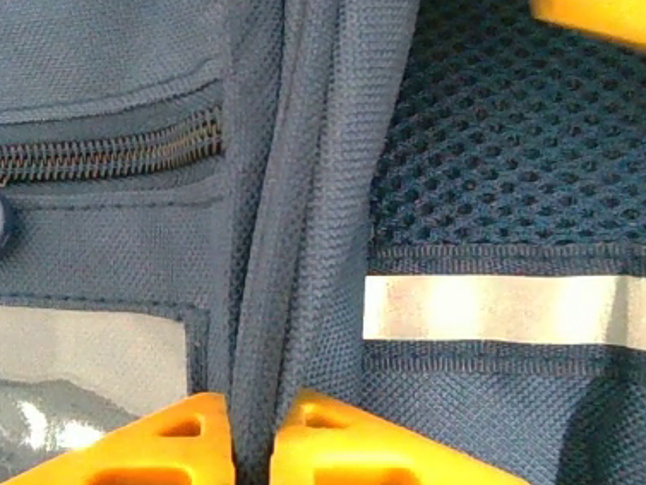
Of pixel column 523, row 24 and pixel column 424, row 458, the one farther from the camera is pixel column 523, row 24.
In camera coordinates, pixel column 257, row 105 has a depth of 90 millimetres.
Along the optical axis, pixel column 530, row 117 is offset behind pixel column 218, row 410 by 23 millimetres.
From the viewpoint of this photo, pixel column 350, row 280 is 94 millimetres away.
The vector from pixel column 218, row 410 to pixel column 350, row 280 has a length of 25 millimetres.
Pixel column 209, row 155 lies at roughly 97 millimetres from the camera.
